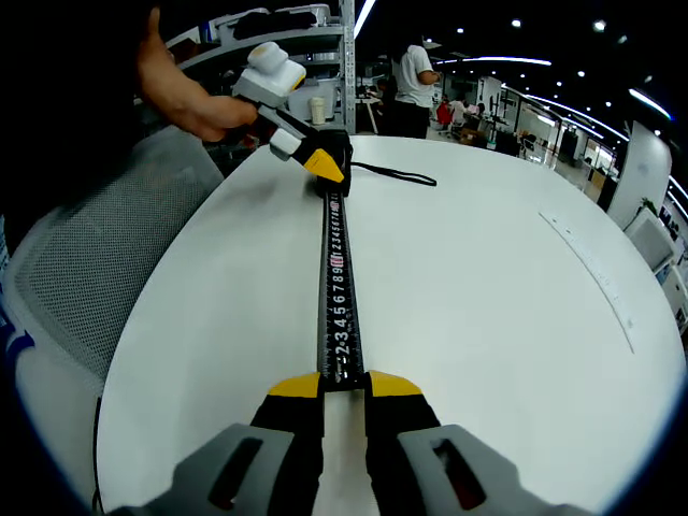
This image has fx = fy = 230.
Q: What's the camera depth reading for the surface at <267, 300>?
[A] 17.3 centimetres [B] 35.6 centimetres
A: [A]
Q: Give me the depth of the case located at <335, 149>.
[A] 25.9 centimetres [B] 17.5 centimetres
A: [A]
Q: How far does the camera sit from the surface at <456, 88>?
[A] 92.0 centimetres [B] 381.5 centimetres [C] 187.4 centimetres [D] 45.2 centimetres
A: [B]
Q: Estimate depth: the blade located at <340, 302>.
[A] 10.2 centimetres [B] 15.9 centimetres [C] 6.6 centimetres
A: [B]
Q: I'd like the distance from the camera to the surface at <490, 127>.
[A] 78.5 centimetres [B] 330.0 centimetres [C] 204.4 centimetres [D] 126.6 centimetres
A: [B]
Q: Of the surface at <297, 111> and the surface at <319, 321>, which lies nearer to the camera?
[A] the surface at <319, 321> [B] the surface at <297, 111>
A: [A]
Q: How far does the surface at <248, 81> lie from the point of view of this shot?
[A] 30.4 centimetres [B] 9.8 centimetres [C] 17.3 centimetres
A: [C]
